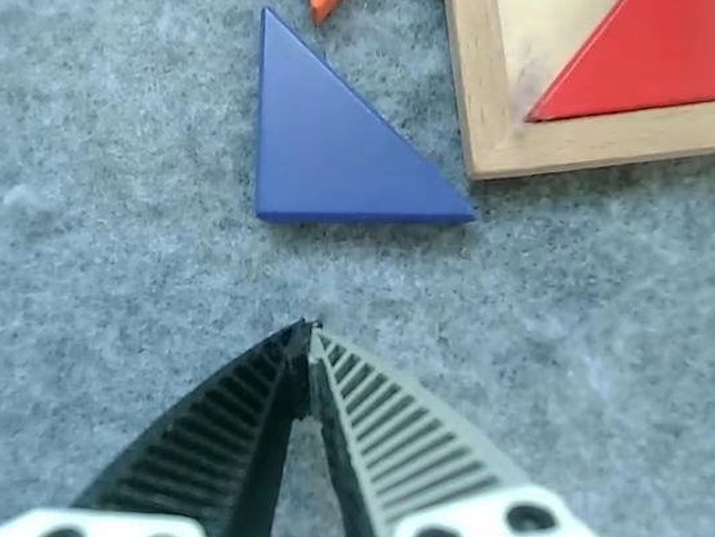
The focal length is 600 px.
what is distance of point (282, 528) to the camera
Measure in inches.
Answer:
Around 5.2 in.
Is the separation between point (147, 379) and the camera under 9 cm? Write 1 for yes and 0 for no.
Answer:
0
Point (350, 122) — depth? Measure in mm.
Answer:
It's about 128 mm away.
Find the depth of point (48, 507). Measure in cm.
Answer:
Close to 13.2 cm.
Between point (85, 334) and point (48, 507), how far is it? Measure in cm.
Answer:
3.8 cm or so.
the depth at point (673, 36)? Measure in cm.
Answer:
Roughly 12.7 cm from the viewpoint.
